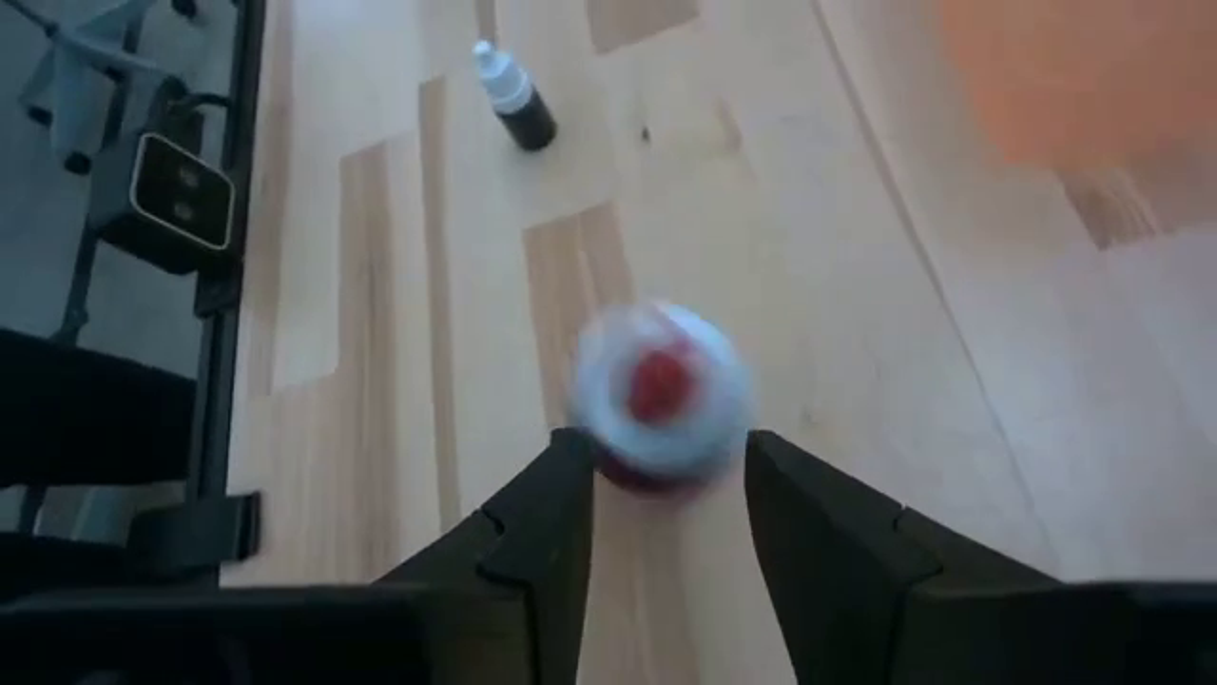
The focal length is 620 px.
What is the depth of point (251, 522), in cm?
23.4
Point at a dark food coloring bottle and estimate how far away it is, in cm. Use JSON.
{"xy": [518, 103], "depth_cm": 23.1}
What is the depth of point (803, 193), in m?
0.210
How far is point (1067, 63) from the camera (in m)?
0.194
